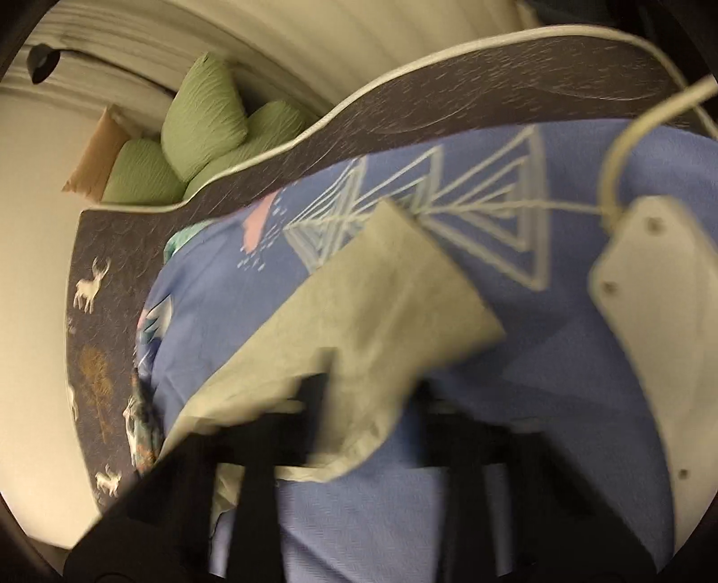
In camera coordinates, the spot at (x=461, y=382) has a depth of 9.9 centimeters.
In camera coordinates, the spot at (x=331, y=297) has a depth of 15.7 centimeters.
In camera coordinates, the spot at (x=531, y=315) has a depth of 9.1 centimeters.
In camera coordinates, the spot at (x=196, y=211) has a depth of 53.7 centimeters.
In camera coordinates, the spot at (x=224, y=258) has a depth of 28.4 centimeters.
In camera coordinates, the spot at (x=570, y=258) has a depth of 8.6 centimeters.
